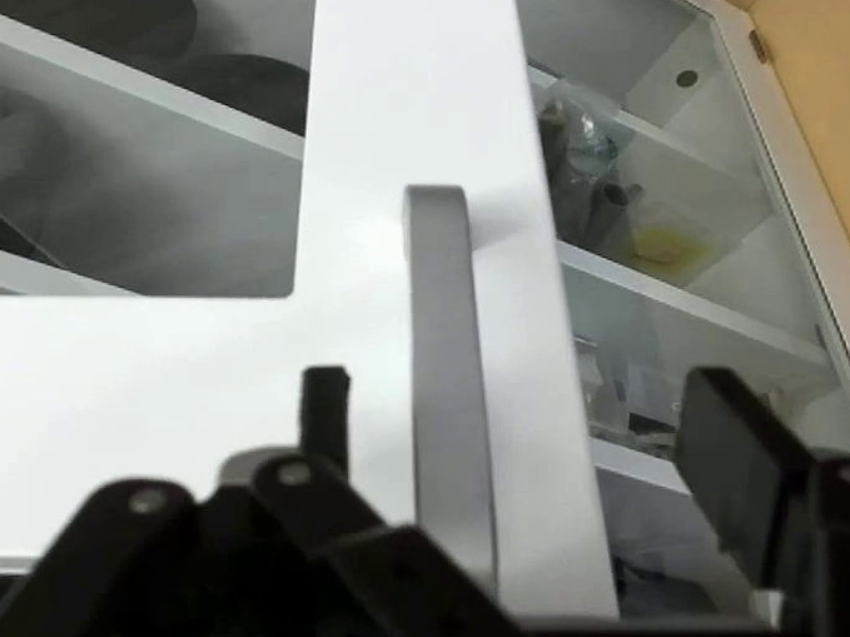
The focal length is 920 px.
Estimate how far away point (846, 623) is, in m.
0.088
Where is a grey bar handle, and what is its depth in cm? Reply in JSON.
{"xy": [451, 399], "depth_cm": 16.9}
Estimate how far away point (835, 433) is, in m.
0.902
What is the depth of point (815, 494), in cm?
12.0
